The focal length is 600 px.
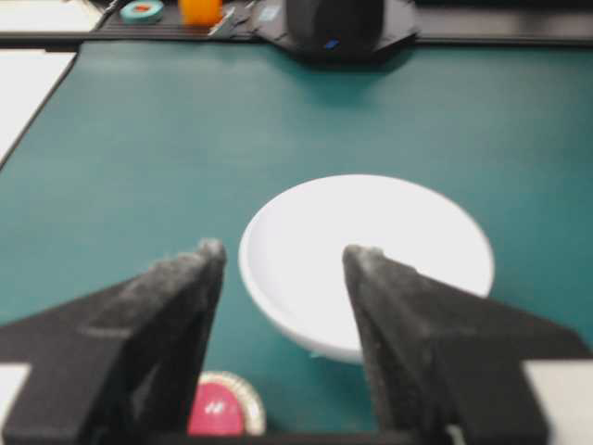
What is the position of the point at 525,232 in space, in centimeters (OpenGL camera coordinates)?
(18.8, -0.1, -48.7)

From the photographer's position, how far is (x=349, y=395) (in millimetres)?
372

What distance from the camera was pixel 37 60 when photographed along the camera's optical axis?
72.7 cm

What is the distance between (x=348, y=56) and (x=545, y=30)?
290mm

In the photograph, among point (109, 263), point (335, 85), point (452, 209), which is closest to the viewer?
point (452, 209)

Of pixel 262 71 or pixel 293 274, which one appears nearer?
pixel 293 274

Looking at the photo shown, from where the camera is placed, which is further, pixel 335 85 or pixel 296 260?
pixel 335 85

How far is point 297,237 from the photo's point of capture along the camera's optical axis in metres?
0.434

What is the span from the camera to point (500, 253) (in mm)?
469

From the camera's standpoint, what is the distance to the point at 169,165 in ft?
1.843

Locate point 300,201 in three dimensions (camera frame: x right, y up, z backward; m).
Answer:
(0.006, 0.021, -0.432)

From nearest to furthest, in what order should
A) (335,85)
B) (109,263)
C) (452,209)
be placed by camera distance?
1. (452,209)
2. (109,263)
3. (335,85)

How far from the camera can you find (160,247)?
47.5cm

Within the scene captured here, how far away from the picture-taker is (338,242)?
444 millimetres

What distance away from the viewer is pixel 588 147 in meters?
0.580

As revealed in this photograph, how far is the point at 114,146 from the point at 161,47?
222 mm

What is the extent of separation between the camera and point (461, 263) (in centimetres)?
38.8

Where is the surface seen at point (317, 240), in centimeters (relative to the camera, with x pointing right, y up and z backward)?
(1.8, -0.7, -44.2)

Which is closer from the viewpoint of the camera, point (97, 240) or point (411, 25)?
point (97, 240)

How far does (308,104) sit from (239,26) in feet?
0.666

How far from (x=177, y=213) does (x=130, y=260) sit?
6.4cm

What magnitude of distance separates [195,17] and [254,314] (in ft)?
1.614

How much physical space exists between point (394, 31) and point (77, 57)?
384mm
